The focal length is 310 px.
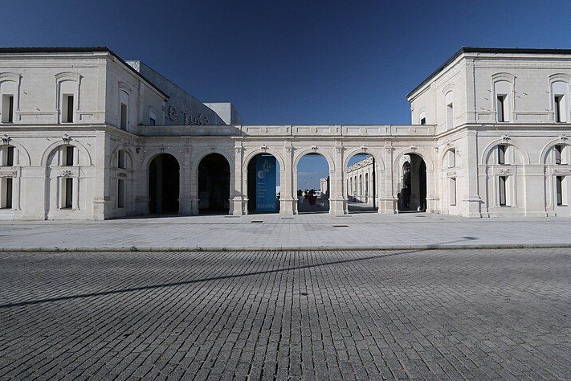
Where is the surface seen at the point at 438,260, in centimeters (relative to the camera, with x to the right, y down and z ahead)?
(457, 206, 917)

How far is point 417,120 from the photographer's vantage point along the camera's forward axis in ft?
111

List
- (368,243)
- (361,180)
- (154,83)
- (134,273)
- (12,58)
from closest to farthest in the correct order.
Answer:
(134,273)
(368,243)
(12,58)
(154,83)
(361,180)

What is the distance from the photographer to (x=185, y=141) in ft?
93.1

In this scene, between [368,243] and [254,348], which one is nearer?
[254,348]

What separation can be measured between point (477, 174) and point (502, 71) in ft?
27.3

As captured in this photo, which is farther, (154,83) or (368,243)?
(154,83)

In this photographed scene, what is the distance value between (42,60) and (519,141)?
120 ft

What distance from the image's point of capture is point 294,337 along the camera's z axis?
13.5 feet

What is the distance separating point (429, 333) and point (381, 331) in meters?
0.64

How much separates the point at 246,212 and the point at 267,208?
410 centimetres

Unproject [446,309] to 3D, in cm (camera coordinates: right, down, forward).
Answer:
(267, 195, 510)

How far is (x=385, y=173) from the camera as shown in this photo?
28251 mm

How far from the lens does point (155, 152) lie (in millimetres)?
28479

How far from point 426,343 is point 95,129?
25670mm

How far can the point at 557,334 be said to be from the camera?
4.14m

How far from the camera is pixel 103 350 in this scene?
385 centimetres

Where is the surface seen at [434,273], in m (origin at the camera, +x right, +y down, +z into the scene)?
(3.61, 2.01, 7.48)

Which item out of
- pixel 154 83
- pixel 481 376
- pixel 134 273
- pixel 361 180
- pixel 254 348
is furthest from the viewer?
pixel 361 180

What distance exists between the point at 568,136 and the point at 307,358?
30226mm

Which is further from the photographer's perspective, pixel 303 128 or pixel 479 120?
pixel 303 128

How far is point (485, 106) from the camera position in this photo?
23.6m

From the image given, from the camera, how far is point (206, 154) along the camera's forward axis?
28852 millimetres
